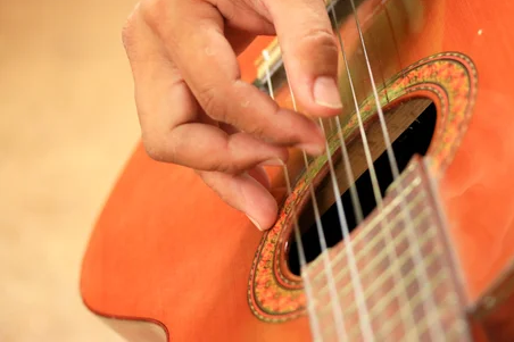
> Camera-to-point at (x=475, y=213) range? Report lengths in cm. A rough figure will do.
The z-distance from the camera to the point at (x=475, y=213) is 29 cm.
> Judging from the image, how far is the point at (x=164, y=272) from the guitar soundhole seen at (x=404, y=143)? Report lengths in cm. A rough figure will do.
Straight-line distance, the point at (x=164, y=272) to the guitar soundhole seen at (x=404, y=143): 11 cm.
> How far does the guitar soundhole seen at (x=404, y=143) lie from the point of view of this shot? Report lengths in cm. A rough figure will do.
Along the camera's viewing axis, the guitar soundhole seen at (x=404, y=143) is 38 cm out.
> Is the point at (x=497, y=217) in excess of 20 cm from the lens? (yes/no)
yes
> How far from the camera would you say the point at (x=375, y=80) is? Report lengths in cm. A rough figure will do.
Measured from the camera, the point at (x=375, y=80) is 38 cm away.
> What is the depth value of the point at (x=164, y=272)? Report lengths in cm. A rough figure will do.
The distance from the camera to the point at (x=164, y=272) comes out to 40 cm.
